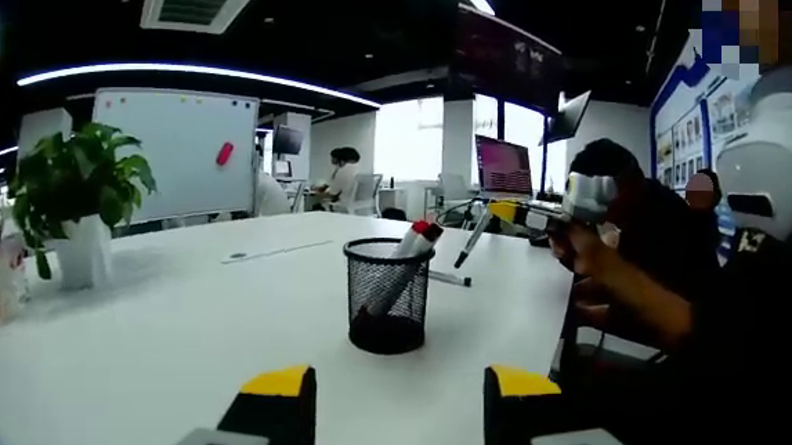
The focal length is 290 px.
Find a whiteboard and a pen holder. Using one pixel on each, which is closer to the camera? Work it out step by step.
Whiteboard: at (184, 127), depth: about 101.3 cm
Pen holder: at (387, 286), depth: about 25.5 cm
Comparison: 25.5 < 101.3
Closer: pen holder
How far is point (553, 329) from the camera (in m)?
0.313
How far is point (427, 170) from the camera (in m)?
5.445
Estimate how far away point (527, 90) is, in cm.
101.8
